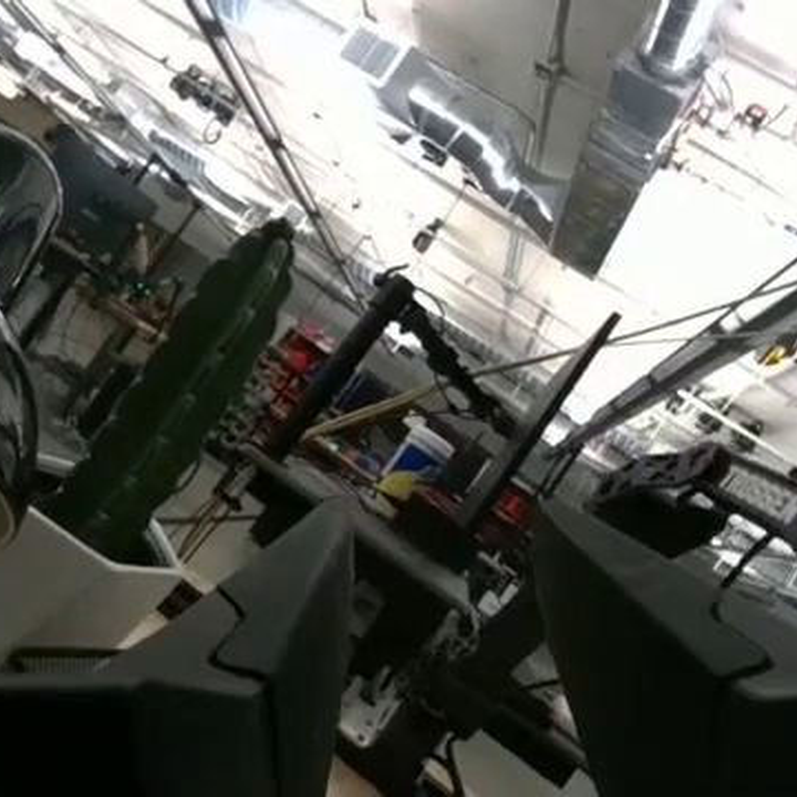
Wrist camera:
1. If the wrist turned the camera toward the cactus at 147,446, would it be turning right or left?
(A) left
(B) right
(A) left
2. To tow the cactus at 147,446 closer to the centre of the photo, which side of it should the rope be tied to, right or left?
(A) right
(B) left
(A) right
